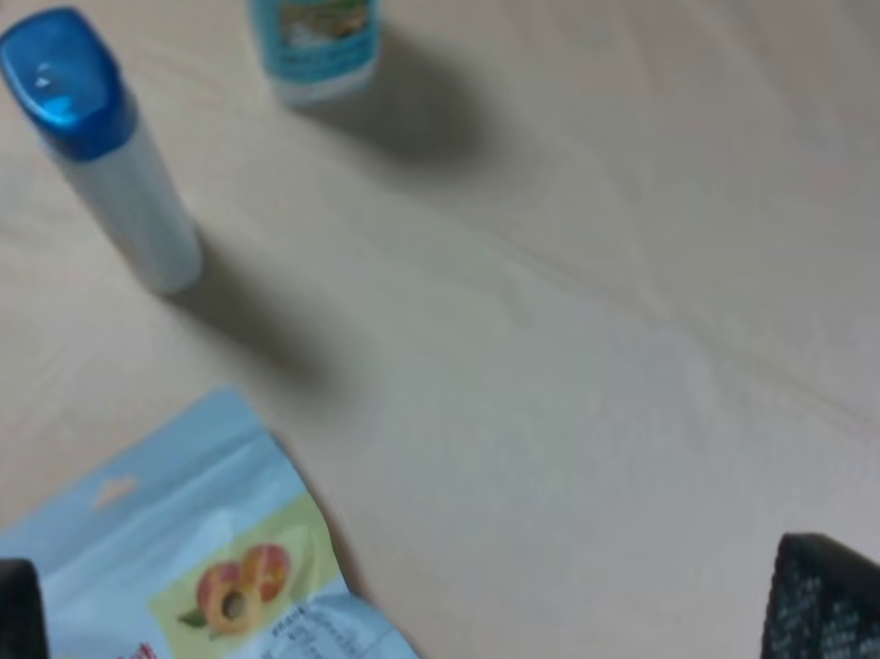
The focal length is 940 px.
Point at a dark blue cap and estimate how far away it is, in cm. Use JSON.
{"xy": [59, 69], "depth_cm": 28.6}
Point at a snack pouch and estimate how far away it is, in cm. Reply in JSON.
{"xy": [204, 617], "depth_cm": 39.6}
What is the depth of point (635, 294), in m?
0.458
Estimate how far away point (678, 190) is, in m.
0.470
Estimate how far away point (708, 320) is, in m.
0.457
